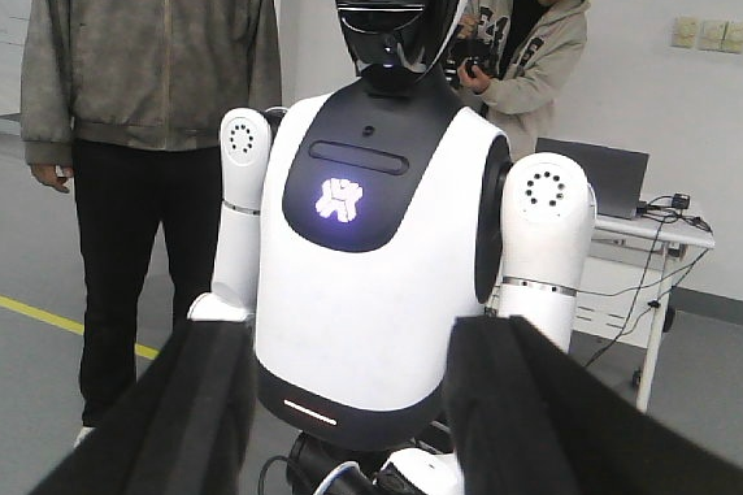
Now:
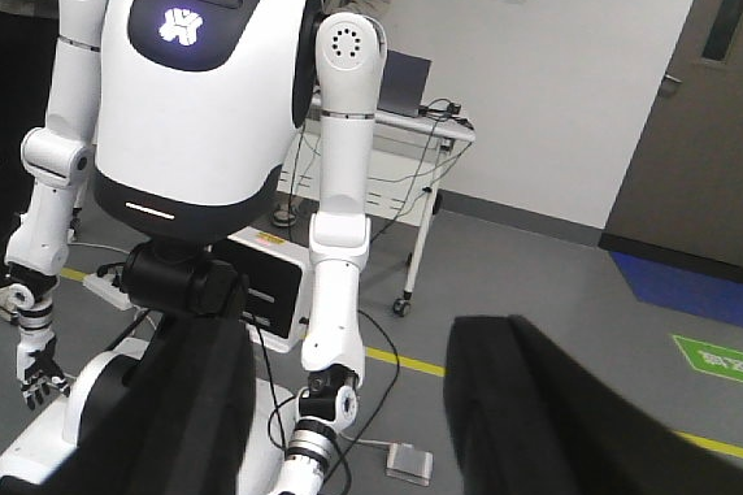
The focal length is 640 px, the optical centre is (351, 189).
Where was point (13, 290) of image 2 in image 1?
hidden
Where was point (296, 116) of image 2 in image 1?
[481, 294]
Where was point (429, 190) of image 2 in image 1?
[656, 304]
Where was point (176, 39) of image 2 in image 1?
[333, 215]
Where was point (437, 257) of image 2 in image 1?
[671, 375]
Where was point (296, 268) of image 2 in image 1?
hidden
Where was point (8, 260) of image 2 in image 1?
hidden
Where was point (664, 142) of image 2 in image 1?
out of view
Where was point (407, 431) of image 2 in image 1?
out of view
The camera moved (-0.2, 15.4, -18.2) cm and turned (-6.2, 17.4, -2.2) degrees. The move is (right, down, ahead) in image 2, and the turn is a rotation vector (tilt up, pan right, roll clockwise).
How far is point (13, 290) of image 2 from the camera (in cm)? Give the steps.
Same point in image 1: hidden, so can't triangulate
Depth ≈ 115.6 cm
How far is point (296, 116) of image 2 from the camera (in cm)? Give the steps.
Same point in image 1: (481, 294)
Lens distortion: small
With the camera's turn undone = (481, 294) rotated by (6.2, -17.4, 2.2) degrees = (281, 223)
Shift in y = 223 - 116 = 107 px
Pixels from centre = 223 - 189 = 34 px
Depth = (focal length · move down - pixels from centre · move ahead) / shift = (640 · 15.4 - 34 · (-18.2)) / 107 = (9856 - (-618.8)) / 107 = 10474.8 / 107 = 97.9 cm
